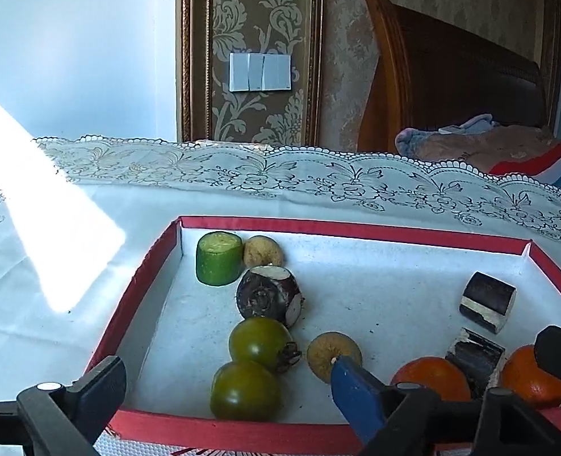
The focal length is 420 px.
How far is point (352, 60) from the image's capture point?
3.902 ft

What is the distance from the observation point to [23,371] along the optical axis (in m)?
0.199

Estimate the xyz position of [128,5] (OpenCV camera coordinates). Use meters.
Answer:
(-0.287, -0.450, 0.728)

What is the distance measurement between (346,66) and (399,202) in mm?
818

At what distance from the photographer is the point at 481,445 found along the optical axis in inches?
2.68

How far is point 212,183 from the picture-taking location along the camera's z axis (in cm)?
48.9

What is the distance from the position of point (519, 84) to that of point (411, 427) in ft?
7.803

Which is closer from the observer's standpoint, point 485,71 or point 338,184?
point 338,184

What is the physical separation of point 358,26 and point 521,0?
1.560 m

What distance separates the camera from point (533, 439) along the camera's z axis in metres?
0.074

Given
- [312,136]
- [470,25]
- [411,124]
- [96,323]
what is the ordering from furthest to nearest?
[470,25], [411,124], [312,136], [96,323]

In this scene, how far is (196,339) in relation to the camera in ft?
0.803

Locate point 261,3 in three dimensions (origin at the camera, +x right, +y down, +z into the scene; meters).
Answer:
(-0.030, -0.513, 0.877)

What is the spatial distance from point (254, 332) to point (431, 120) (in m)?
1.274

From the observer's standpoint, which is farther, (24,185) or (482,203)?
(482,203)

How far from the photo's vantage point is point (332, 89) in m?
1.170

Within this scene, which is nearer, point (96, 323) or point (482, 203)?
point (96, 323)

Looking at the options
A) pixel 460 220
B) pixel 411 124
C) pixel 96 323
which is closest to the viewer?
pixel 96 323

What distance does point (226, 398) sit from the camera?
0.572 ft

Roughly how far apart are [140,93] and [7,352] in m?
0.713

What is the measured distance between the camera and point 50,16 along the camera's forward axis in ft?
2.164

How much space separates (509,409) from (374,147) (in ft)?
4.091

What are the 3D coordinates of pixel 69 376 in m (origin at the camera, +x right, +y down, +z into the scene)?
(-0.115, 0.081, 0.204)
